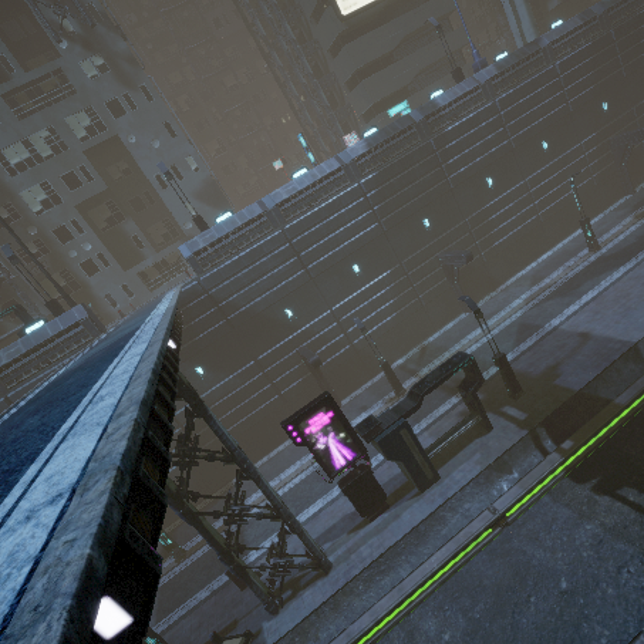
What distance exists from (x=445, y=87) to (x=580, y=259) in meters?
22.8

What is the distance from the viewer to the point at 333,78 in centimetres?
4610

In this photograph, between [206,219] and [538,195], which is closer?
[538,195]

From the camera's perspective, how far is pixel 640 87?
35954mm

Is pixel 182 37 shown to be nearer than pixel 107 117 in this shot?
No

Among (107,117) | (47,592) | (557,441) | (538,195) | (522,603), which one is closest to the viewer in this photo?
(47,592)

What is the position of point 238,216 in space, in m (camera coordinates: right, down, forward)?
(-4.99, -6.39, 29.62)

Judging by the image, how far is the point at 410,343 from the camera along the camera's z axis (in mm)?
32961

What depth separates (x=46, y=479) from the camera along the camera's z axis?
3.43 m

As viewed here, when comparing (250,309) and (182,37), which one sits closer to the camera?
(250,309)

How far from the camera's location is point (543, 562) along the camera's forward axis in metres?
14.2

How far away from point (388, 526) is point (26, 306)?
33.3 meters

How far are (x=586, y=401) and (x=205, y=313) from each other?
21.7 m

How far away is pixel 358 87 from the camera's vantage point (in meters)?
42.6

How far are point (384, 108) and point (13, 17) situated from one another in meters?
30.5

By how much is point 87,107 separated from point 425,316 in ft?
101

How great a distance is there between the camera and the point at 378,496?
62.7 ft

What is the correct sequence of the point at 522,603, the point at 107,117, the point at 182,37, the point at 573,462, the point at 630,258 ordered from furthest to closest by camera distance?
the point at 182,37, the point at 107,117, the point at 630,258, the point at 573,462, the point at 522,603

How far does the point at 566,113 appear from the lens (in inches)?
1342

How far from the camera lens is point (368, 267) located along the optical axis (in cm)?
3150

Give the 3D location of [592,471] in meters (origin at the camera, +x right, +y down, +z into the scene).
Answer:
(10.53, 5.81, 16.22)

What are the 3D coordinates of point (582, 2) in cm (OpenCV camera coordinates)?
(2753, -3343, 4770)

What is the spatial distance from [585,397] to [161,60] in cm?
6554
